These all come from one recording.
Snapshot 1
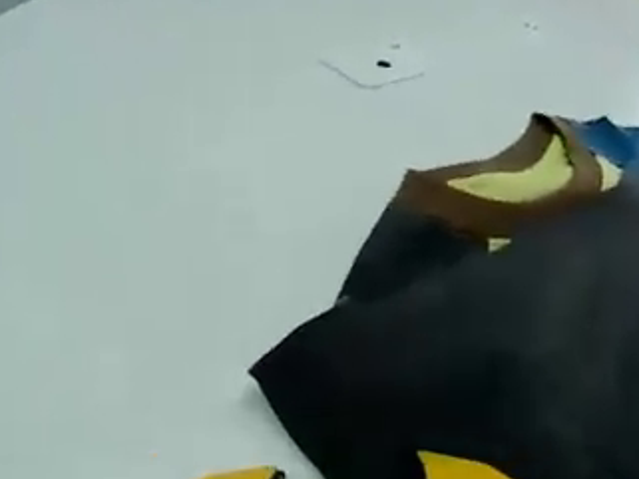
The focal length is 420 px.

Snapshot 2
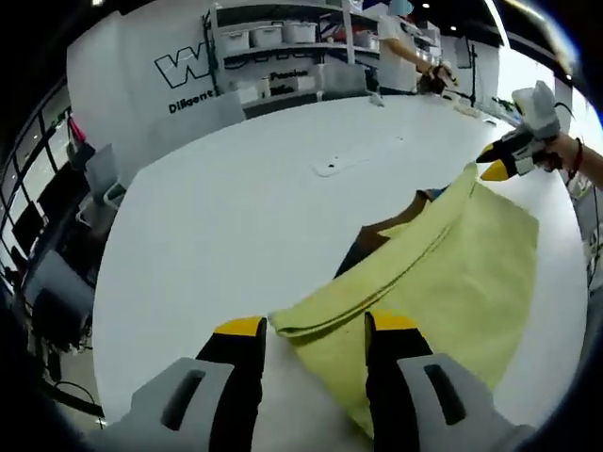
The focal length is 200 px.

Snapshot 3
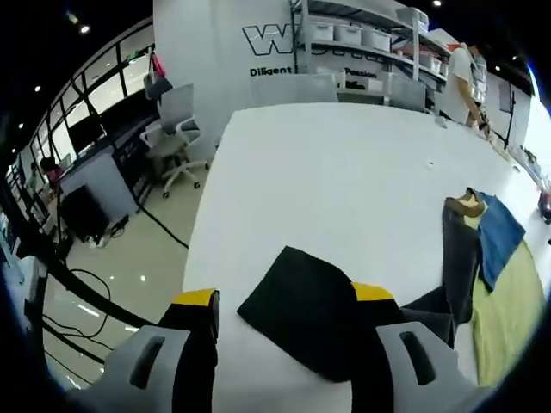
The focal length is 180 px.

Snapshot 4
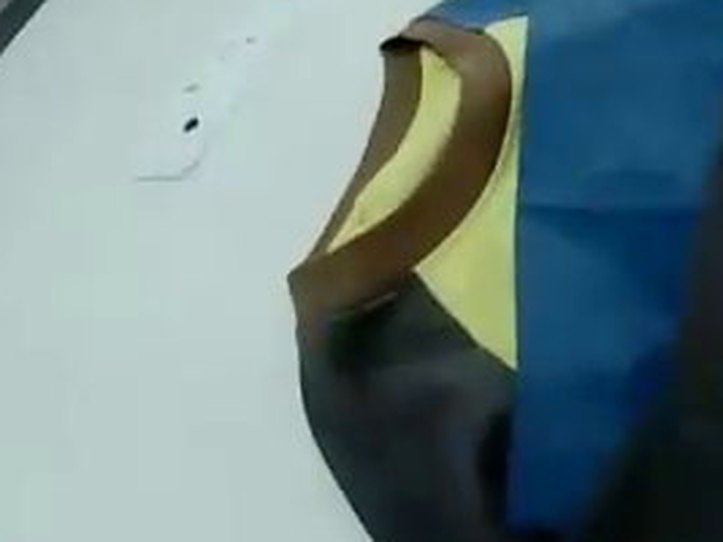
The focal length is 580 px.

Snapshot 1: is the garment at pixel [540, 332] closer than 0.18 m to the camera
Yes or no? yes
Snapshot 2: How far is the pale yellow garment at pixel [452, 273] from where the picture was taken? approximately 0.155 m
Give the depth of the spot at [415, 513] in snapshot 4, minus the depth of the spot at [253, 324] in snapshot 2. 0.045 m
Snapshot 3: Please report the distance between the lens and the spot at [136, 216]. approximately 1.415 m
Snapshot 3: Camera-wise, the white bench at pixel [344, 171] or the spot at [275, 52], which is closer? the white bench at pixel [344, 171]
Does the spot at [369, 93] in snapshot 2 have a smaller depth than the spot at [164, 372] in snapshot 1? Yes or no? no
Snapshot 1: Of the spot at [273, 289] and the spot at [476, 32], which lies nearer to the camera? the spot at [273, 289]
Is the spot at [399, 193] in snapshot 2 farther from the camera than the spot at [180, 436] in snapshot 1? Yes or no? yes
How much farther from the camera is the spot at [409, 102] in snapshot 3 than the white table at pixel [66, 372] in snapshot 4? 1.317 m
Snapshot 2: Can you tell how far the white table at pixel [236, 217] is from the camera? approximately 0.263 m
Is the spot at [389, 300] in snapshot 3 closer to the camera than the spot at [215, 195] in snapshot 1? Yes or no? yes
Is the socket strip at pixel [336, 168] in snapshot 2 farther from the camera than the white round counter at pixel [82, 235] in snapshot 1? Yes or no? yes
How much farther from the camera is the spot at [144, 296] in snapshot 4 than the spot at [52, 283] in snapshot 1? 0.081 m
